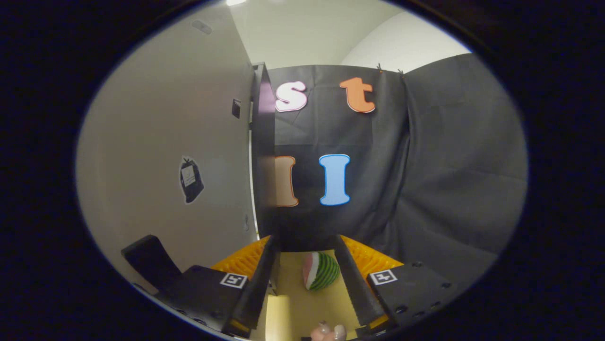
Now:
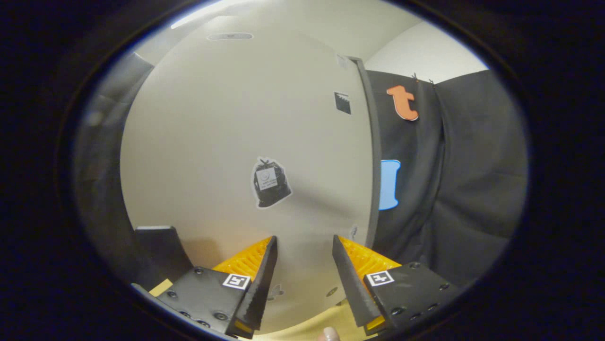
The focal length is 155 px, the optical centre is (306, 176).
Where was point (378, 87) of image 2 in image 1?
[331, 81]
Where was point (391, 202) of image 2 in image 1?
[341, 198]
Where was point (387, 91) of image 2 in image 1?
[341, 84]
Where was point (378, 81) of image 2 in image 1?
[332, 75]
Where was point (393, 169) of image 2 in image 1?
[341, 164]
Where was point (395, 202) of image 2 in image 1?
[346, 199]
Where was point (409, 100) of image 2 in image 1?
[365, 92]
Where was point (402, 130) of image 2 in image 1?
[354, 123]
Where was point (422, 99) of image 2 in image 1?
[384, 89]
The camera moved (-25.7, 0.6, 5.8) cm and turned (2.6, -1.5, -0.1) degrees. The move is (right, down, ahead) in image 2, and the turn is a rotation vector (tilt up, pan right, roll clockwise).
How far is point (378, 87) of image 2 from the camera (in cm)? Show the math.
Match in image 1: (331, 81)
Lens distortion: too large to triangulate
Depth ≈ 68.4 cm
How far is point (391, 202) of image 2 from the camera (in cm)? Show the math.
Match in image 1: (341, 198)
Lens distortion: too large to triangulate
Depth ≈ 75.8 cm
